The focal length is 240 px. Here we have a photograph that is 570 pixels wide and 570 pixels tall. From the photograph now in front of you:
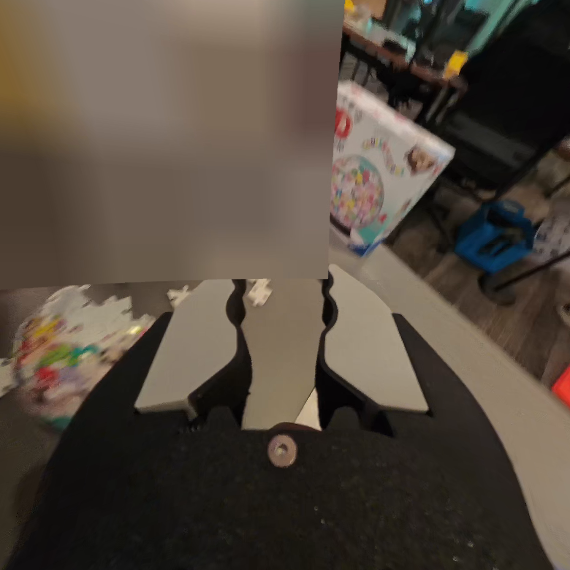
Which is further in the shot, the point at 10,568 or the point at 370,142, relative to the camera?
the point at 370,142

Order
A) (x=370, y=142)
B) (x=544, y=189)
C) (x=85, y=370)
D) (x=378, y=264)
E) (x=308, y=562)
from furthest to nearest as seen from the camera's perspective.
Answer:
(x=544, y=189)
(x=378, y=264)
(x=370, y=142)
(x=85, y=370)
(x=308, y=562)

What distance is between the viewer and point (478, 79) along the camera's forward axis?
1081 millimetres

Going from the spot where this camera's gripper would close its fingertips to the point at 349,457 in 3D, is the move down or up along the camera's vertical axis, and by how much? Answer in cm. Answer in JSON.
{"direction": "down", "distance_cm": 4.5}

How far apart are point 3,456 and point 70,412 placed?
136mm

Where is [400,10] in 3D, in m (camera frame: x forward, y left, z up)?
(2.279, -1.105, 2.615)

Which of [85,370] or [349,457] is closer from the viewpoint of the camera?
[349,457]

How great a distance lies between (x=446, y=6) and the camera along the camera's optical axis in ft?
3.81

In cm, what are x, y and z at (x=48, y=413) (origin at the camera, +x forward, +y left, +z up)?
(14.3, 14.2, -7.7)

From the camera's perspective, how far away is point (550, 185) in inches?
117.85

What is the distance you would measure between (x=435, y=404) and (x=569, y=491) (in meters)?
0.46

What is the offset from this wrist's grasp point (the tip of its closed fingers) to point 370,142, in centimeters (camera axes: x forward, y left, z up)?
(19.7, -12.1, 19.3)

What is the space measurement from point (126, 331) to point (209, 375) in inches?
4.98

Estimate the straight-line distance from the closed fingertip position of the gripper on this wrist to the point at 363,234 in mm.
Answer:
316

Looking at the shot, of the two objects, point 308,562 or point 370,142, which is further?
point 370,142

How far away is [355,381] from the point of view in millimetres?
67

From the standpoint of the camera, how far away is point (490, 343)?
404mm

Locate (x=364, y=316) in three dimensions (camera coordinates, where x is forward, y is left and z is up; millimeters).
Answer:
(90, -30, -12)

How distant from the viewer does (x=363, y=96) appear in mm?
351

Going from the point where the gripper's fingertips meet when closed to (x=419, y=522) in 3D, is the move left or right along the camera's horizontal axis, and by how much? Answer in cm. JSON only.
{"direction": "right", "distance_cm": 2.3}

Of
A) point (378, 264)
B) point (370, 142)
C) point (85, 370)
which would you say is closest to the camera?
point (85, 370)

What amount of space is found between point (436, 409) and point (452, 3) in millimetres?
1885

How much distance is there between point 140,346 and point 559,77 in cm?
158.9

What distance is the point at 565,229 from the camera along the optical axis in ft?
4.87

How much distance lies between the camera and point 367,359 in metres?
0.07

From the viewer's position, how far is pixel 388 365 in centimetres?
7.2

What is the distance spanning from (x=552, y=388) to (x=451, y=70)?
2017 millimetres
